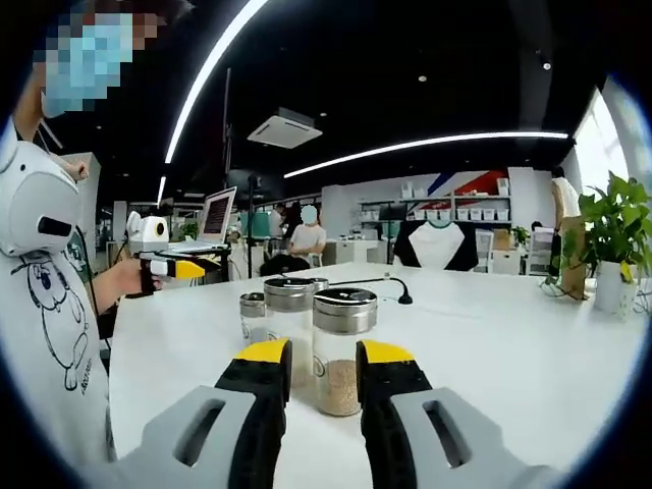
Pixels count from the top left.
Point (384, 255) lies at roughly 422.0 centimetres from the camera.
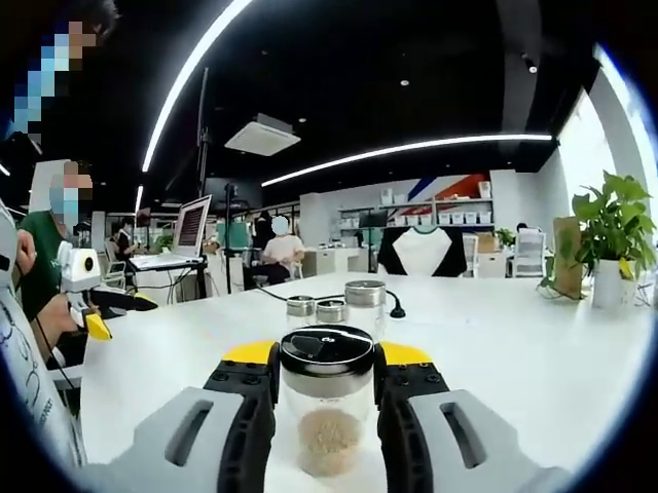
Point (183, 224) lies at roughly 82.7 centimetres from the camera.
